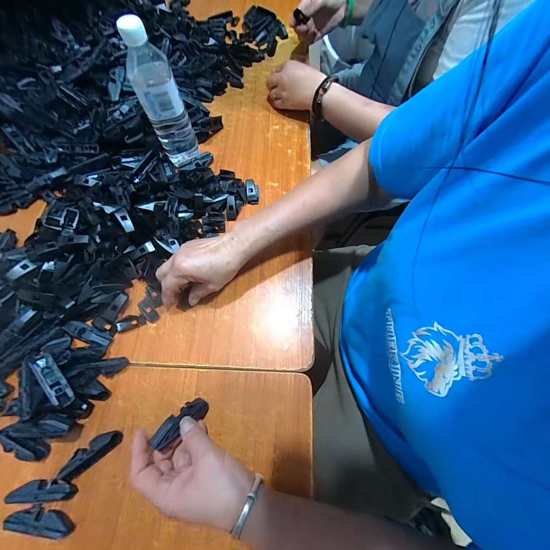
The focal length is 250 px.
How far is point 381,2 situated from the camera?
54.4 centimetres

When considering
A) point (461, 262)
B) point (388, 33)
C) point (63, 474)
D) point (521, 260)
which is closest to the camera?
point (521, 260)

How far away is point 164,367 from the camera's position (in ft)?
1.167

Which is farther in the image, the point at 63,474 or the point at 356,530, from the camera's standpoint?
the point at 63,474

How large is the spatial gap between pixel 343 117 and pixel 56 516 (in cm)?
75.0

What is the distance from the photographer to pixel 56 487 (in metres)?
0.298

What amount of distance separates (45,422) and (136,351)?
121 mm

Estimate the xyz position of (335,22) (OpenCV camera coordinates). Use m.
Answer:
(0.152, -0.633, 0.625)

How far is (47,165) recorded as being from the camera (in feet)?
1.601

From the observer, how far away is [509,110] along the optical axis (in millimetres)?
163

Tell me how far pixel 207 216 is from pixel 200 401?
11.77 inches

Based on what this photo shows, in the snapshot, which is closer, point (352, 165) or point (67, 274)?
point (352, 165)

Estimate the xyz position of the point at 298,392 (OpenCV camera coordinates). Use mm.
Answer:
(32, 159, 338)

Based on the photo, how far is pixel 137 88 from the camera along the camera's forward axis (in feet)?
1.221

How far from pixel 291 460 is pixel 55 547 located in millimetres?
288

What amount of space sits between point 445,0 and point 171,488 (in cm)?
74.3

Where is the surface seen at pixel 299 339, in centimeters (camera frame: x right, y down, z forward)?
(3.6, 9.5, 36.4)

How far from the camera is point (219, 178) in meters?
0.481

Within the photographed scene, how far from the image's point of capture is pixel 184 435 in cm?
28.5

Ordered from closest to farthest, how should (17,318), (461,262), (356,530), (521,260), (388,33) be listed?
(521,260) → (461,262) → (356,530) → (17,318) → (388,33)

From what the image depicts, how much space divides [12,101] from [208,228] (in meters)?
0.484

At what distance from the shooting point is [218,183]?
0.476 metres

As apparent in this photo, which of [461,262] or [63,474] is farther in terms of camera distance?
[63,474]
